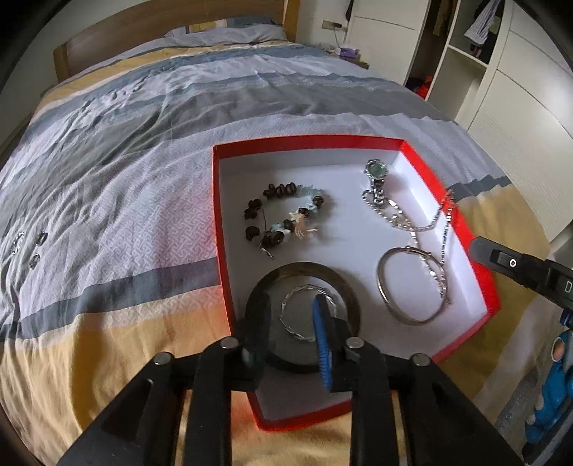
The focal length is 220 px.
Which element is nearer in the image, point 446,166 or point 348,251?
point 348,251

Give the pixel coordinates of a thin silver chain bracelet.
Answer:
(304,312)

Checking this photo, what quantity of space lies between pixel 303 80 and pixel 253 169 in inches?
13.95

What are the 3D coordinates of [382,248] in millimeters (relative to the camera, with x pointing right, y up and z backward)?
(76, -4, -175)

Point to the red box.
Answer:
[481, 282]

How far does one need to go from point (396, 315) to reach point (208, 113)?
13.25 inches

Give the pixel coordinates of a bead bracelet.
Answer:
(282, 214)

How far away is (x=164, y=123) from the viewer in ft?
0.827

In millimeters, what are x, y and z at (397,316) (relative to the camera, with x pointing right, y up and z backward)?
(79, -54, -146)

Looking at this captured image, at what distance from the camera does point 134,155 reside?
0.210m

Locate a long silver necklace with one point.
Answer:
[444, 243]

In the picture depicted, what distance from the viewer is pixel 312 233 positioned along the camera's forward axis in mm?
173

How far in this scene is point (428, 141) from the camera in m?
0.282

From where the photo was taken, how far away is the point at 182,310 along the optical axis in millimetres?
130

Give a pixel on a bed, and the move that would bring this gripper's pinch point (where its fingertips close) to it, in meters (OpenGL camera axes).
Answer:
(125, 143), offset (-0.237, 0.179, -0.094)

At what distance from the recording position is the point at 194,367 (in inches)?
2.54

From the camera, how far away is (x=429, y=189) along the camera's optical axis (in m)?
0.191

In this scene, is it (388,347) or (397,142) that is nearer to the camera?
(388,347)

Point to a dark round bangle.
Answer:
(343,283)

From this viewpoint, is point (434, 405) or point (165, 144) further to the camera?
point (165, 144)

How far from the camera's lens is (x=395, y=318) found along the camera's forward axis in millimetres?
146

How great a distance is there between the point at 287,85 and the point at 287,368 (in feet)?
1.477

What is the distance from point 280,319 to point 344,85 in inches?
19.53
